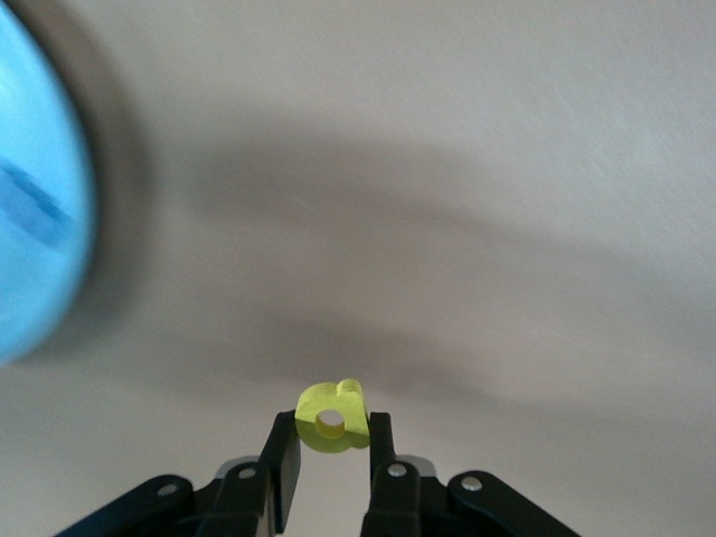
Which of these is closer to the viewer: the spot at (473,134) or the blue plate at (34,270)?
spot at (473,134)

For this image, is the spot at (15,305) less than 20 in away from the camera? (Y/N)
Y

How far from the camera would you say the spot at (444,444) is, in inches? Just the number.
8.4

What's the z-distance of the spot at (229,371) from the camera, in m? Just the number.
0.219

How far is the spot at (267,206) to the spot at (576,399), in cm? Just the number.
16.5

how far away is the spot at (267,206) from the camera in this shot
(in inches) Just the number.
7.5

